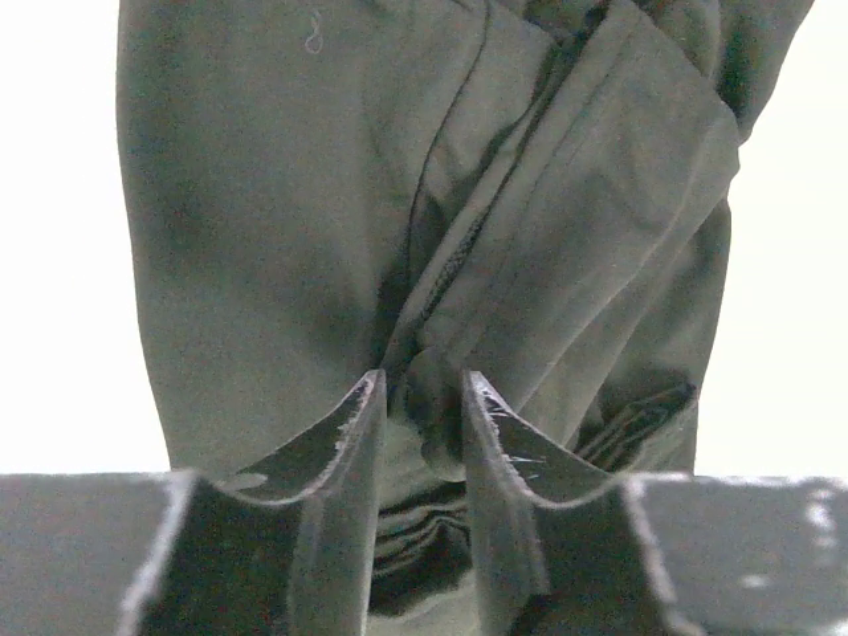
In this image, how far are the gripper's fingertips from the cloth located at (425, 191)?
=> 5.7 centimetres
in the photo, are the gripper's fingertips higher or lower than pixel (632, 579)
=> higher
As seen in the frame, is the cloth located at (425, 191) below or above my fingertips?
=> above
